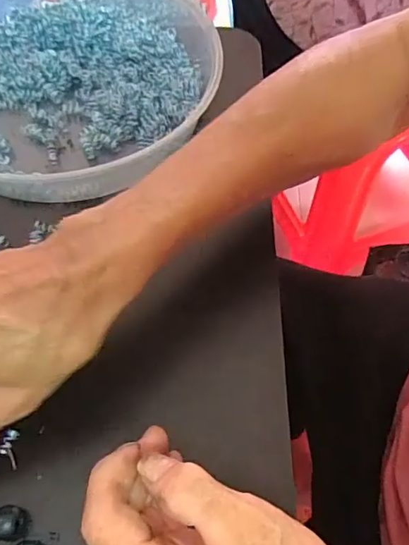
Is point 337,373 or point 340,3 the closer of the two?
point 337,373

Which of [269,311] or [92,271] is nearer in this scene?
[92,271]

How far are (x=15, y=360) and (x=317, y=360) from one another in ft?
1.23

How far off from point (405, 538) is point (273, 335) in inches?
6.95

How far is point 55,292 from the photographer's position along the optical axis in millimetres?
224

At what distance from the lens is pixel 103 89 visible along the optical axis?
1.324 ft

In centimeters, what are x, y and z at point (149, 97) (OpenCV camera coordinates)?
(-3.8, -12.8, 39.4)

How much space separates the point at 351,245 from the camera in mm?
1091

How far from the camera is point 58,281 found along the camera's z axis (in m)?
0.23

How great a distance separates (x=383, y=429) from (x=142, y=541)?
1.254 ft

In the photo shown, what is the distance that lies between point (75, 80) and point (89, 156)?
7.7 centimetres

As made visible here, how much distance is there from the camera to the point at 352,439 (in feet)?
1.64

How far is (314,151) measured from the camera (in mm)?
277

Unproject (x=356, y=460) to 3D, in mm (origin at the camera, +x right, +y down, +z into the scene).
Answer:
(157, 195, 492)

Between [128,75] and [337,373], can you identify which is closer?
[128,75]

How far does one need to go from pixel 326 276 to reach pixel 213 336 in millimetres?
200

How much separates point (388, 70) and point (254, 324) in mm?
189

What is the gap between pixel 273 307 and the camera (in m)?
0.38

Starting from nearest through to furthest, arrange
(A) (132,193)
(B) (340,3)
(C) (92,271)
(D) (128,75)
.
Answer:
1. (C) (92,271)
2. (A) (132,193)
3. (D) (128,75)
4. (B) (340,3)

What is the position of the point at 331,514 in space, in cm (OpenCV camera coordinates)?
(12.6, 24.0, 46.9)

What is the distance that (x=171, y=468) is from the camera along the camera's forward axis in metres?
0.20

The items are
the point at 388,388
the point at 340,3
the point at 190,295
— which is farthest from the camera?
the point at 340,3

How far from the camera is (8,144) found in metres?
0.39
